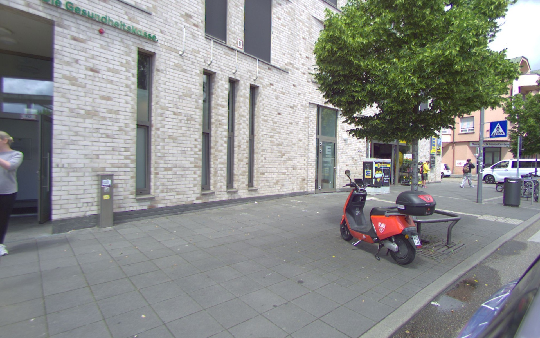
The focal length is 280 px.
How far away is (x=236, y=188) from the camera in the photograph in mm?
8612

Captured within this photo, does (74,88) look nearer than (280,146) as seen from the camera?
Yes

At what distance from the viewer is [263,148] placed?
9355mm

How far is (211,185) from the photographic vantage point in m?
7.99

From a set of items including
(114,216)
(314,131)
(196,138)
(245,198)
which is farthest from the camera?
(314,131)

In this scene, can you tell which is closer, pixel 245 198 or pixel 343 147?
pixel 245 198

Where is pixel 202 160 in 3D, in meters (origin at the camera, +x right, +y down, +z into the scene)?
(-1.74, -0.13, 7.61)

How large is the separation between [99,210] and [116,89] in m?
2.43

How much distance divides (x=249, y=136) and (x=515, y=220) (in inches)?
305

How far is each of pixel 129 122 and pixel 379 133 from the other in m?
5.22

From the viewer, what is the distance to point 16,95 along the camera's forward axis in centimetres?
882

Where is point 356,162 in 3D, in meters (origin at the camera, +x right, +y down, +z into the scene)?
(4.42, -0.13, 13.66)

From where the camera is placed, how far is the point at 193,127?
7314mm

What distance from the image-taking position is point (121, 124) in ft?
19.6

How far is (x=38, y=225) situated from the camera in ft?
18.6

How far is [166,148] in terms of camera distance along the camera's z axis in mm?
6796

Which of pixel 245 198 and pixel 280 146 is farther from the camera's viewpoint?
pixel 280 146

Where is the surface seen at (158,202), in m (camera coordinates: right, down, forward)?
(-2.56, 0.85, 6.64)

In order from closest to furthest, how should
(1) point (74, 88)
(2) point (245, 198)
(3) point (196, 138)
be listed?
(1) point (74, 88) < (3) point (196, 138) < (2) point (245, 198)

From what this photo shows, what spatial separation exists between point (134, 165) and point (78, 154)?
3.56ft

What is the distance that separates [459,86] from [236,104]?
5.84 metres

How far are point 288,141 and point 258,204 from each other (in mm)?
2816

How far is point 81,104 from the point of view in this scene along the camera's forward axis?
214 inches
